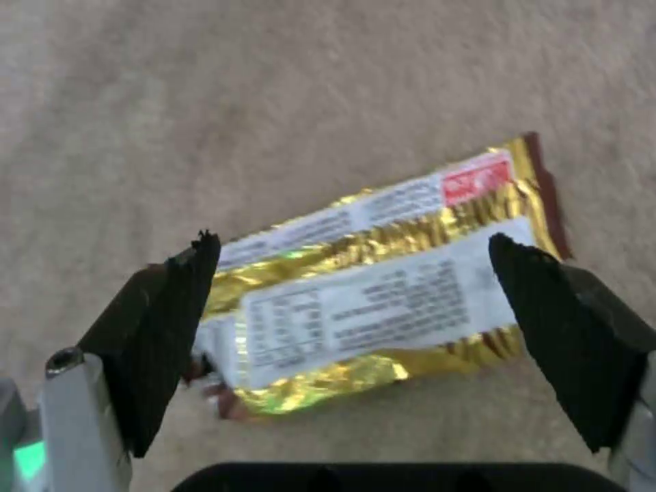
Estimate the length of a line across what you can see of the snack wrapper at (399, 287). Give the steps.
Actual span ≈ 15.9 cm
Edge pixels: (207, 355), (561, 231)
Span in the image = √((561 − 207)² + (355 − 231)²) = 375 px
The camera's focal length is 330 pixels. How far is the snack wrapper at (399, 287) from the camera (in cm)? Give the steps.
Depth = focal length × actual span ÷ span in the image = 330 × 15.9 ÷ 375 = 14.0 cm
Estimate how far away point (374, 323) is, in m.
0.137
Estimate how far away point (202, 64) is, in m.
0.189
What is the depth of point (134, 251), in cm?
18.0
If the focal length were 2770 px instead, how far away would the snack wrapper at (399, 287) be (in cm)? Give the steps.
Depth = focal length × actual span ÷ span in the image = 2770 × 15.9 ÷ 375 = 117.4 cm
